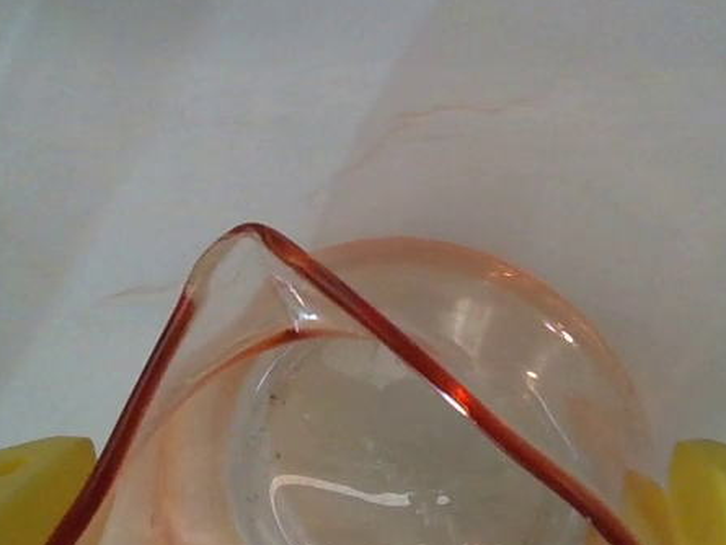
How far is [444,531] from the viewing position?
14.4 centimetres

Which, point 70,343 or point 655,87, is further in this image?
point 70,343

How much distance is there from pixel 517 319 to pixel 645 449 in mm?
39

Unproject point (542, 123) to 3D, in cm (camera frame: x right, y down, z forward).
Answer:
(4.0, -3.3, 14.1)

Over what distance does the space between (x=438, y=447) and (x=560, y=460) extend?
26 mm

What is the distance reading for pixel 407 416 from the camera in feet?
0.48

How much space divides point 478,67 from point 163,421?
0.11 metres

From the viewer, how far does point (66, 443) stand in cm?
8.7

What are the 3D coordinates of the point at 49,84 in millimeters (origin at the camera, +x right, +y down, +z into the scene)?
(-79, -47, 159)

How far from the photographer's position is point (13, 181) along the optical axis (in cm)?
16.2

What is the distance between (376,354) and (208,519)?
0.195 feet

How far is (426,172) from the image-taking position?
146 mm

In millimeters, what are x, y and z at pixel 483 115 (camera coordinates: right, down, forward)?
(27, -36, 143)

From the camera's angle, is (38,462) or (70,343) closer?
(38,462)

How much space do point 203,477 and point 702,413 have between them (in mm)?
116

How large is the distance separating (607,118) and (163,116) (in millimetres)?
104

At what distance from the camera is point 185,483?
16.0cm

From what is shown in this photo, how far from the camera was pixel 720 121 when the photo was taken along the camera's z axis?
5.32 inches

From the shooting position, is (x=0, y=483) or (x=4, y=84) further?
(x=4, y=84)

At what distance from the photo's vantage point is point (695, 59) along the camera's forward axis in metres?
0.14

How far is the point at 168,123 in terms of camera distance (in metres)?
0.15

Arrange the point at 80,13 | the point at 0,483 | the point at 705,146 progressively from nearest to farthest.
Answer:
the point at 0,483 < the point at 705,146 < the point at 80,13

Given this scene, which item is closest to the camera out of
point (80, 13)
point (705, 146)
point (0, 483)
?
point (0, 483)
